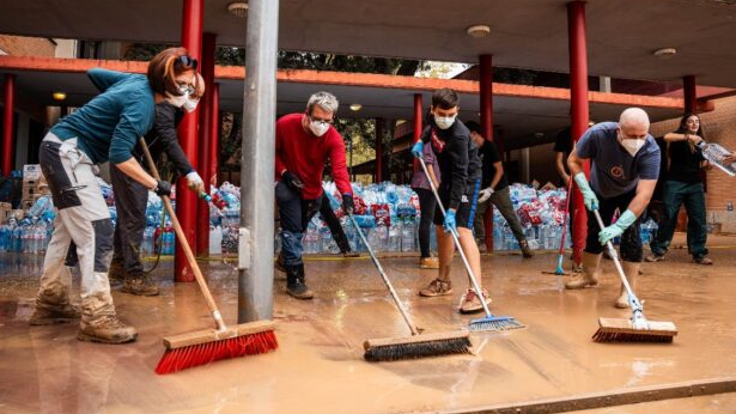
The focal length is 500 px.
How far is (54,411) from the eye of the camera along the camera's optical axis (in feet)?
6.56

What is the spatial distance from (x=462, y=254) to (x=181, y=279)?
2.79 metres

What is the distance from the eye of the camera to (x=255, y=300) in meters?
3.03

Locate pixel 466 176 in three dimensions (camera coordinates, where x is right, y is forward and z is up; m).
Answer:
(0.79, 4.08, 0.25)

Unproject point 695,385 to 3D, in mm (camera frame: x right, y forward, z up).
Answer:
(1555, 2404, -849)

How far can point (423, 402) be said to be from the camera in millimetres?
2182

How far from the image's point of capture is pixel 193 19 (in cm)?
487

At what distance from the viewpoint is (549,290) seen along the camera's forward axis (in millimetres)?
4839

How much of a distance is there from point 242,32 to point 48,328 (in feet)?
17.7

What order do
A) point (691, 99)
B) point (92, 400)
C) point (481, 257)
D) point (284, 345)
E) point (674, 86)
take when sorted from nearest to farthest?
point (92, 400) → point (284, 345) → point (481, 257) → point (691, 99) → point (674, 86)

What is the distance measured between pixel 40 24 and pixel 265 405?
7.41m

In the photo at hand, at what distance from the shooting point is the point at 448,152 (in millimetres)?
4207

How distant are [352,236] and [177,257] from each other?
3285 mm

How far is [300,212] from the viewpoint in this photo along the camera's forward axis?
4456mm

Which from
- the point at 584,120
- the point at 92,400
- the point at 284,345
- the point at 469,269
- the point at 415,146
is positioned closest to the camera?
the point at 92,400

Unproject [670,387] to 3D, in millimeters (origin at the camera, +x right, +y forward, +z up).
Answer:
(1417, 2371, -843)

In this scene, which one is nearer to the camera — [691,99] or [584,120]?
[584,120]

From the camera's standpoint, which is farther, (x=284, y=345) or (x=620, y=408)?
(x=284, y=345)

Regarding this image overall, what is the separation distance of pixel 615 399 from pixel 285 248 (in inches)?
109

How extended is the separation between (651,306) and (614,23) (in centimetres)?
450

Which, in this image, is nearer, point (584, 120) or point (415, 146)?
point (415, 146)

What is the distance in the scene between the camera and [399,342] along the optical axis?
2709 mm

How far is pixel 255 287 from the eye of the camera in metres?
3.04
